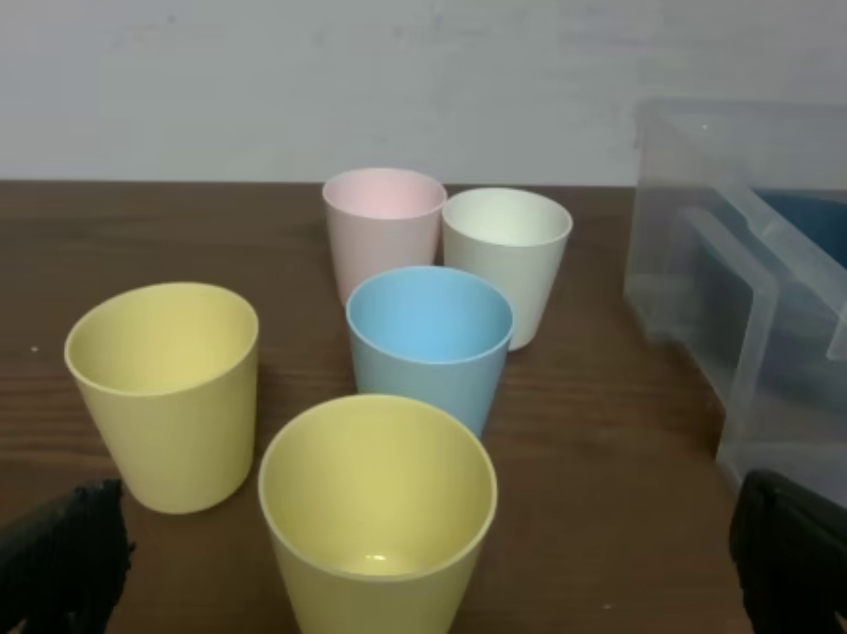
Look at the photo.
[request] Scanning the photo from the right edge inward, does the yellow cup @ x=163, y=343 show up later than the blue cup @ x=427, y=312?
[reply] yes
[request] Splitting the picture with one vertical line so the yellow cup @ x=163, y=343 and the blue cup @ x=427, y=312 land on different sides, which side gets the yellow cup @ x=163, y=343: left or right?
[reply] left
